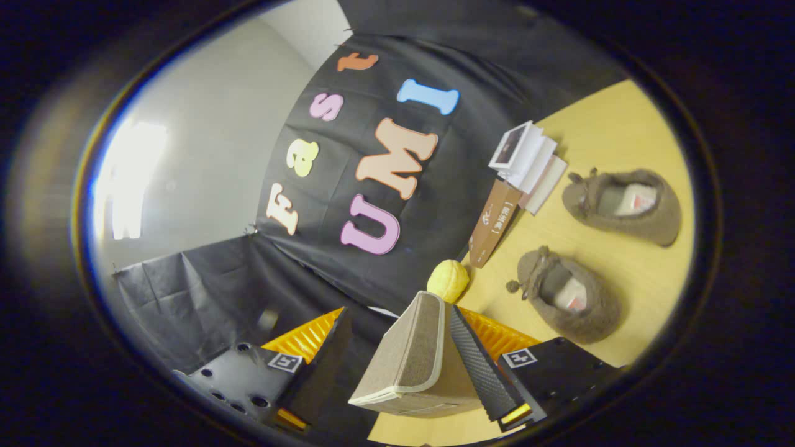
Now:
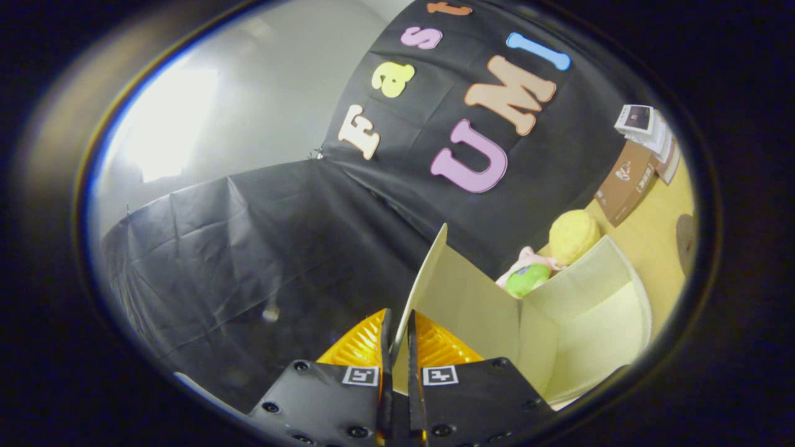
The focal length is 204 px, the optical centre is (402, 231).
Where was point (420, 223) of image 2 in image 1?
[342, 285]
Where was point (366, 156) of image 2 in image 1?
[290, 232]
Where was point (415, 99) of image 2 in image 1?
[320, 177]
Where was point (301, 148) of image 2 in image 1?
[238, 224]
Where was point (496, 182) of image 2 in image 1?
[394, 243]
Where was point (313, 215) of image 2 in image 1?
[253, 286]
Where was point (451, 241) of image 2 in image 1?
[370, 296]
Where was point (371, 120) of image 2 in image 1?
[290, 199]
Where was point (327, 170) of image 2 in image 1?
[261, 245]
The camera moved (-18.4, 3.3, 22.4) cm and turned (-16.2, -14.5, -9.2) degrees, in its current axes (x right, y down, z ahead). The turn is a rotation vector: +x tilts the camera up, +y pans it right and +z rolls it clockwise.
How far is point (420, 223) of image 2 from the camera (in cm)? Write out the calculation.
In image 1: (342, 285)
Lens distortion: too large to triangulate
Depth ≈ 107.8 cm
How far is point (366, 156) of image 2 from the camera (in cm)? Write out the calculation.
In image 1: (290, 232)
Lens distortion: too large to triangulate
Depth ≈ 111.8 cm
